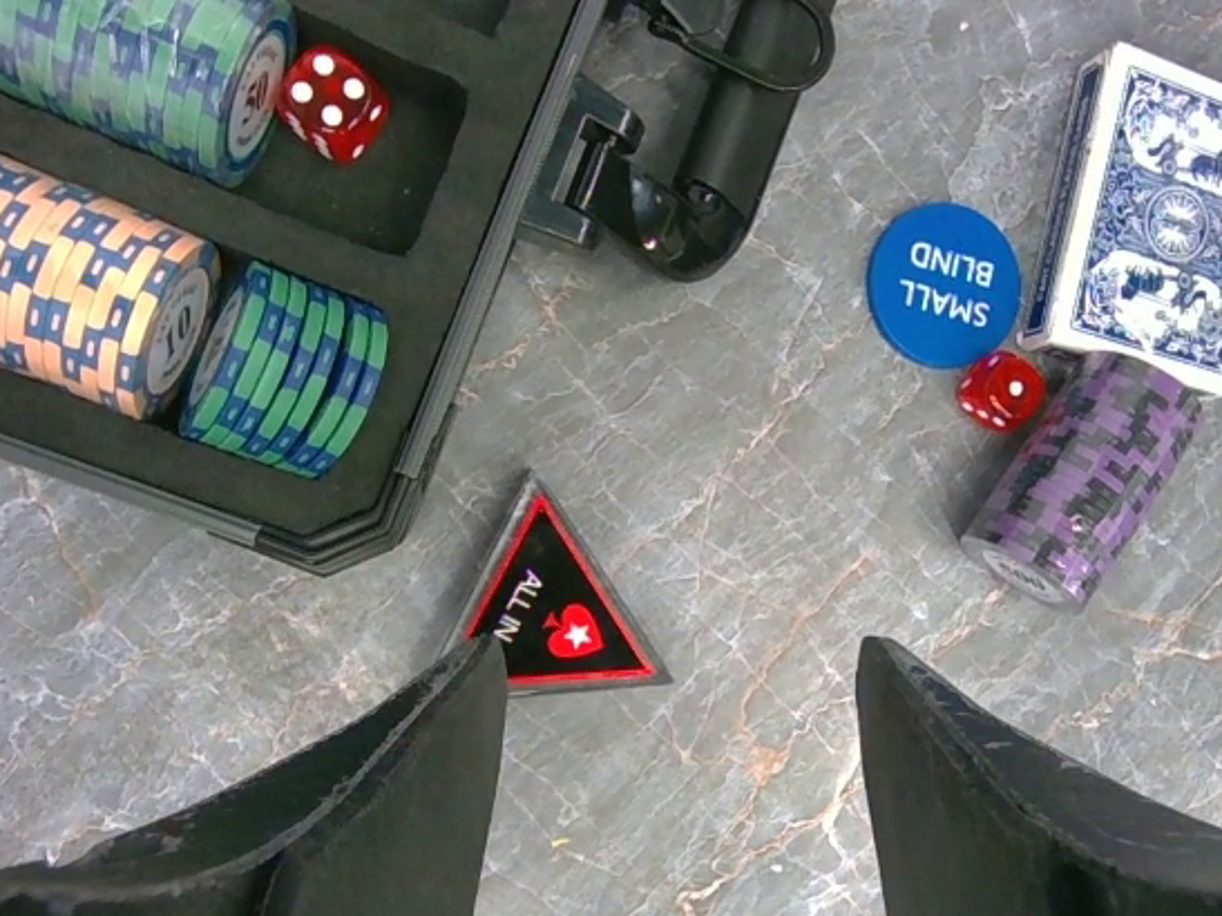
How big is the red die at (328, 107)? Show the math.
Real size ≈ 2.0 cm
Endpoints: (300, 136), (365, 71)
Size in the image = √((365 − 300)² + (136 − 71)²) = 92 px
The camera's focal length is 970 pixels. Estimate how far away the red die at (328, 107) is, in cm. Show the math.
Distance from the camera = focal length × real size / size in the image = 970 × 2.0 / 92 = 21.1 cm
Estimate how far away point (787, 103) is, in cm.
25.9
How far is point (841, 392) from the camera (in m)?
0.284
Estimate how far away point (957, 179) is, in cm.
28.9
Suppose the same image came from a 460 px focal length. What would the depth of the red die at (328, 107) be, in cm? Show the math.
Distance from the camera = focal length × real size / size in the image = 460 × 2.0 / 92 = 10.0 cm
